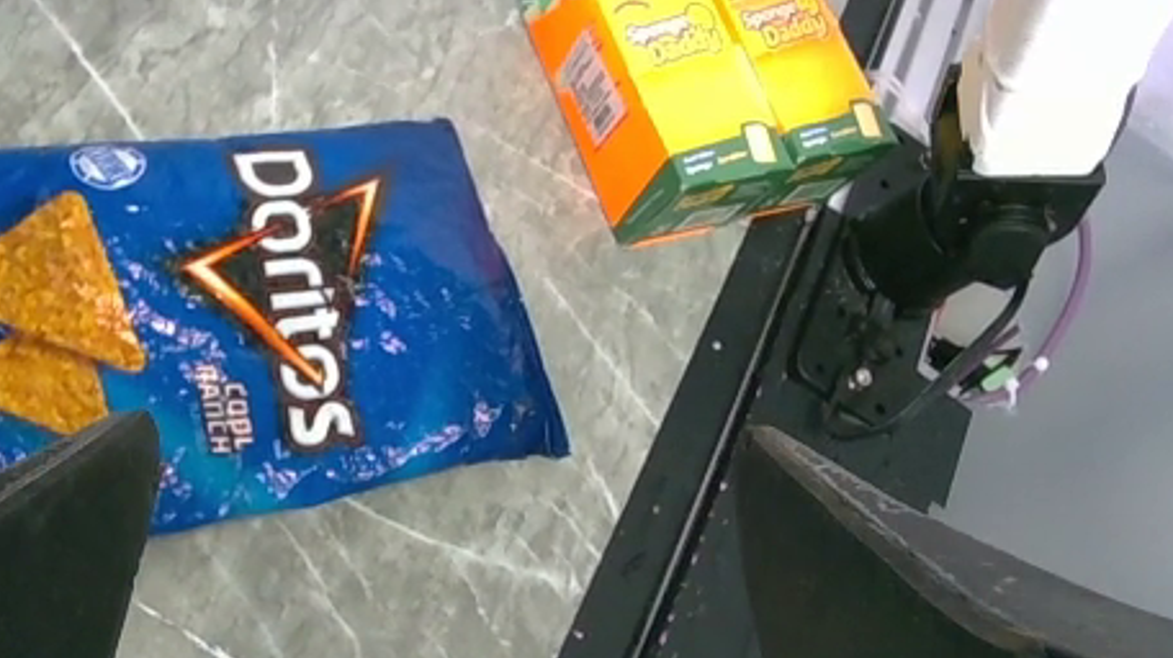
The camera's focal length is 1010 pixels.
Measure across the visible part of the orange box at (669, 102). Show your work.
Actual span ≈ 15.9 cm
Opposite edges: (575, 142), (841, 30)
Span in the image = √((841 − 575)² + (142 − 30)²) = 289 px
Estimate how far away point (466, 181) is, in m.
0.48
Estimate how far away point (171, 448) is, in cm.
38.3
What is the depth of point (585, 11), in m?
0.50
